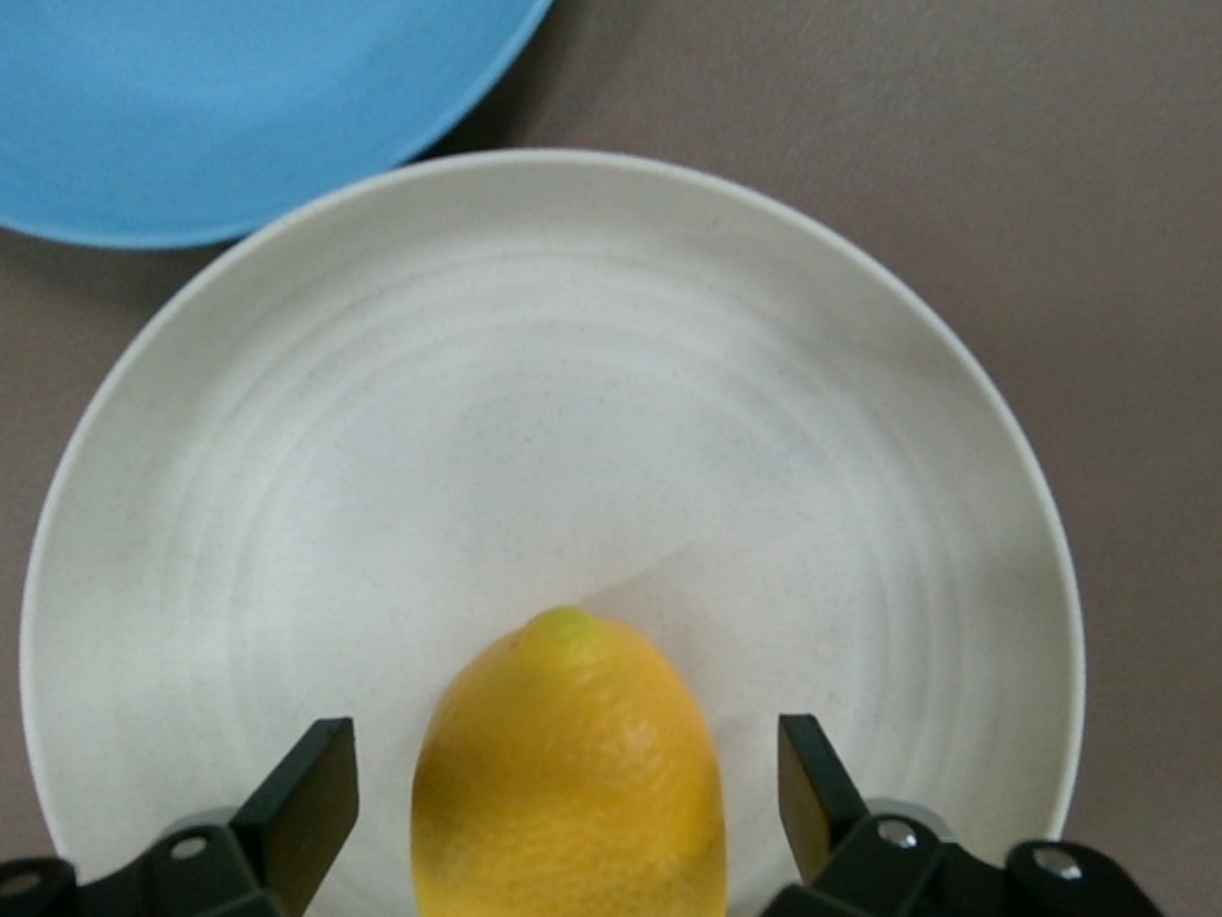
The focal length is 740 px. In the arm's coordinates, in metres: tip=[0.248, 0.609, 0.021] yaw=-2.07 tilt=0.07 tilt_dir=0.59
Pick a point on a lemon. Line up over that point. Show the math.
Lemon: at (566, 791)
Spot straight below the gripper: (567, 730)
Error right in the picture ≈ 0.003 m
Error up in the picture ≈ 0.004 m
Picture right, in the arm's axes = (cos(yaw), sin(yaw)) = (cos(-2.07), sin(-2.07)) = (-0.479, -0.878)
Picture up, in the arm's axes = (-sin(yaw), cos(yaw)) = (0.878, -0.479)
Move = error right × picture right + error up × picture up = 0.003 × (-0.479, -0.878) + 0.004 × (0.878, -0.479) = (0.002, -0.005) m
Target = tip + move = (0.248, 0.609) + (0.002, -0.005) = (0.250, 0.604) m
Distance to move = √(0.002² + (-0.005)²) = 0.005 m
Lined up before moving (within 0.02 m)? 0.005 < 0.02, so yes
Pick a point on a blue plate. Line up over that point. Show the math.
Blue plate: at (163, 125)
Spot straight below the gripper: (567, 730)
Error right in the picture ≈ -0.090 m
Error up in the picture ≈ 0.136 m
Picture right, in the arm's axes = (cos(yaw), sin(yaw)) = (cos(-2.07), sin(-2.07)) = (-0.479, -0.878)
Picture up, in the arm's axes = (-sin(yaw), cos(yaw)) = (0.878, -0.479)
Move = error right × picture right + error up × picture up = -0.090 × (-0.479, -0.878) + 0.136 × (0.878, -0.479) = (0.163, 0.014) m
Target = tip + move = (0.248, 0.609) + (0.163, 0.014) = (0.411, 0.623) m
Distance to move = √(0.163² + 0.014²) = 0.164 m
Lined up before moving (within 0.02 m)? 0.164 ≥ 0.02, so no
